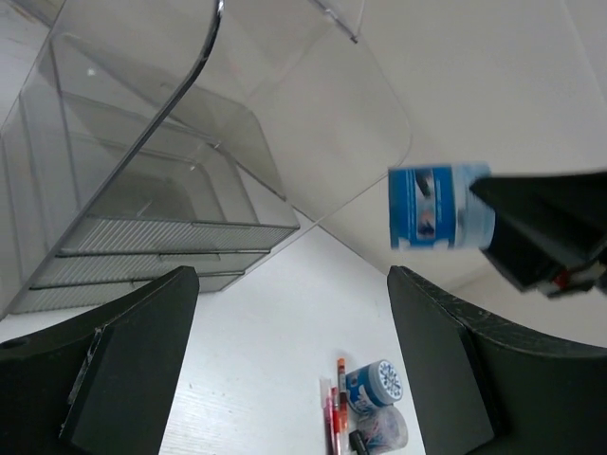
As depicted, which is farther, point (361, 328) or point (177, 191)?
point (361, 328)

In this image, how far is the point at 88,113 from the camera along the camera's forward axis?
23.4cm

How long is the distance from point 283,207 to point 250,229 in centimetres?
8.4

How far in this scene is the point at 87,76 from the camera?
0.238 meters

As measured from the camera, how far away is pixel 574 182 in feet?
0.753

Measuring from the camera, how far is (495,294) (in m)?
0.996

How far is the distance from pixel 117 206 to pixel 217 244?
0.166m

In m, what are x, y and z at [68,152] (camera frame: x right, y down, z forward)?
(-0.162, -0.055, 0.250)

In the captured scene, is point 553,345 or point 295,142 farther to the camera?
point 295,142

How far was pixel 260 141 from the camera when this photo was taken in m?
0.458

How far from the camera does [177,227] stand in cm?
29.0

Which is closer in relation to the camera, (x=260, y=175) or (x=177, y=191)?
(x=260, y=175)

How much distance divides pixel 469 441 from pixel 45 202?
311mm

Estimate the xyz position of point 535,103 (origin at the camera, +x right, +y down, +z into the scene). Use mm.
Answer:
(414, -233, 663)

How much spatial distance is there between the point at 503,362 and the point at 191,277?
11.0 centimetres

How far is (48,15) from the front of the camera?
545mm

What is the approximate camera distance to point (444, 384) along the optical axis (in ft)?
0.298

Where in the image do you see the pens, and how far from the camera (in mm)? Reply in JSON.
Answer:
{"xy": [336, 418], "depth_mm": 527}
